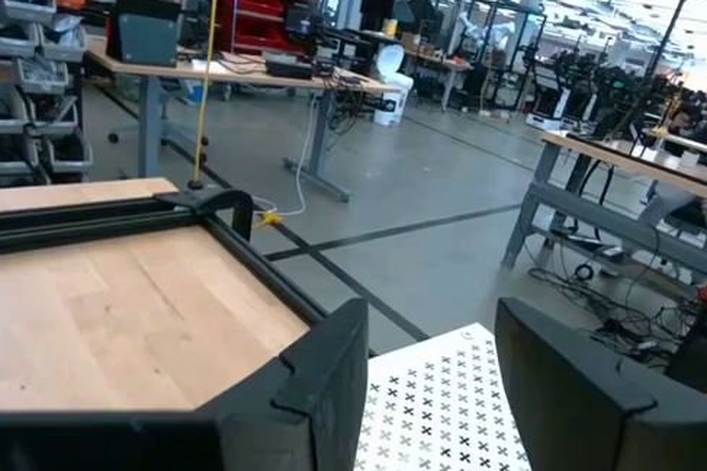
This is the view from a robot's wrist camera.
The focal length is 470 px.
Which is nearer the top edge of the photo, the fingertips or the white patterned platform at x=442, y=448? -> the fingertips
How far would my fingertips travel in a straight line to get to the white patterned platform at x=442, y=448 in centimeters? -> 18.3 centimeters
